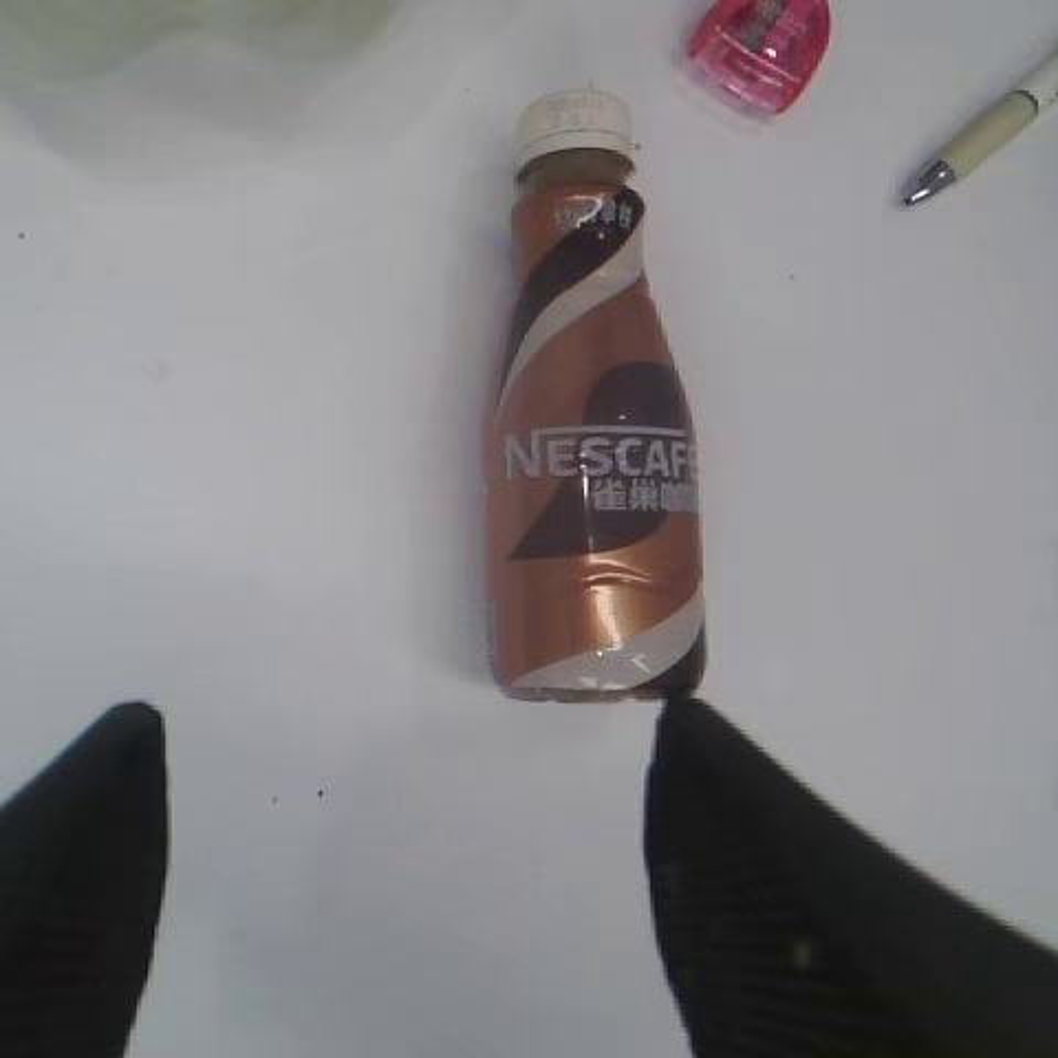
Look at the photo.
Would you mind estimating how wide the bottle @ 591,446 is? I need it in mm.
48 mm.
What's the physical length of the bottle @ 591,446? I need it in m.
0.162 m.
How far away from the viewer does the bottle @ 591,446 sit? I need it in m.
0.272 m.
